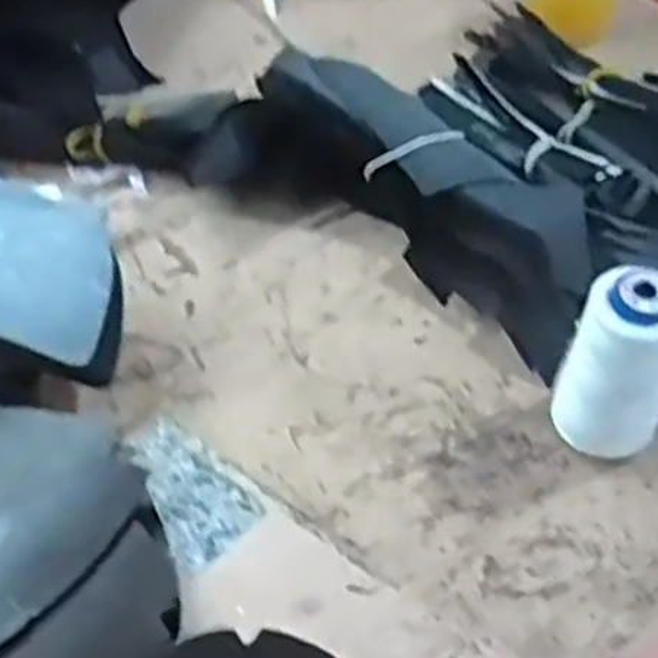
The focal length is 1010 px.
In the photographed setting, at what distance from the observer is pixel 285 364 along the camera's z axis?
584 mm

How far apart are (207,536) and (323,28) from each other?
0.466 metres

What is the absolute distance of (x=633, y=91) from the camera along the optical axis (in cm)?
65.0

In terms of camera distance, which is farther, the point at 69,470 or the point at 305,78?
the point at 305,78

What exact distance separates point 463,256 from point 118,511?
25.2 centimetres

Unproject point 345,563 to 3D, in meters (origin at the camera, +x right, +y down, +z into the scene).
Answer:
(0.007, 0.111, 0.473)

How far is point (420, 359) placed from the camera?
1.915 feet

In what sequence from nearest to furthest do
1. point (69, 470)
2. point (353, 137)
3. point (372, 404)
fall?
point (69, 470) → point (372, 404) → point (353, 137)

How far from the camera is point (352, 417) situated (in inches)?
21.92

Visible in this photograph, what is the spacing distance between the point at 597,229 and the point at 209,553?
294 mm

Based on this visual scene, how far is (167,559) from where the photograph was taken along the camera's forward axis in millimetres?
472

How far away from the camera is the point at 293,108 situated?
63.7cm

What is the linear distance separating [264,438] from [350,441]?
0.152 ft

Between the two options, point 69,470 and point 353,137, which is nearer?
point 69,470

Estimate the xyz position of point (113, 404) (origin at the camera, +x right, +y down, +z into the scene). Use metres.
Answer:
(-0.118, 0.042, 0.566)

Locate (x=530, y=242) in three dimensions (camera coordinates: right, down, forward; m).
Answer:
(0.119, -0.051, 0.598)

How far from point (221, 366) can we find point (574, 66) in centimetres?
31.3

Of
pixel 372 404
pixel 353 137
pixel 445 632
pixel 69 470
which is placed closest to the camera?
pixel 445 632

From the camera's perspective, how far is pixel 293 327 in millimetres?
602

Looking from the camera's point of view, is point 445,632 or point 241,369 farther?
point 241,369

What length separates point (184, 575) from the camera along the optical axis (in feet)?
1.547

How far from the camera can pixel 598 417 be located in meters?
0.512

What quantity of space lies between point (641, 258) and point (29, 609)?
1.248 feet
